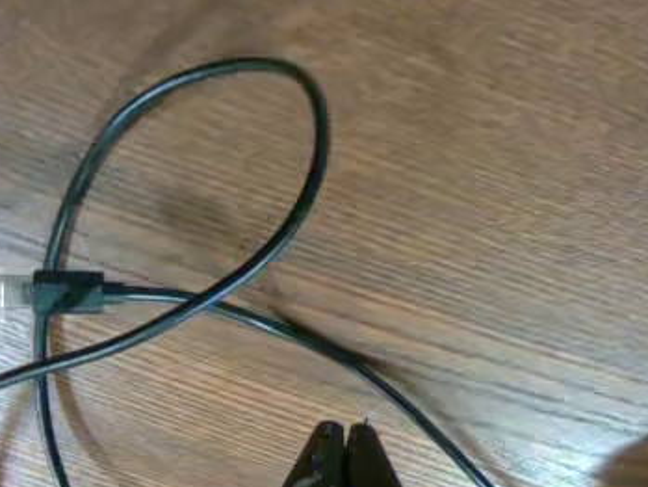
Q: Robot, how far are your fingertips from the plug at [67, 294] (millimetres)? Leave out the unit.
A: 116
